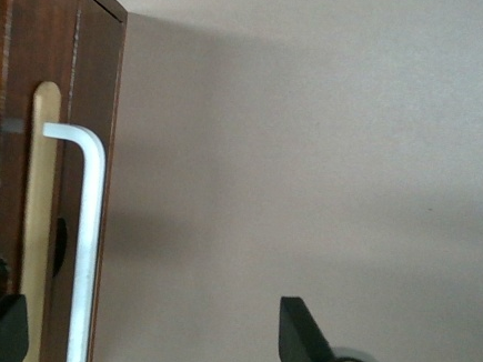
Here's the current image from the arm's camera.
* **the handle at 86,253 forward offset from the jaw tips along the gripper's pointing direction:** 2.4 inches
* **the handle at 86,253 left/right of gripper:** Left
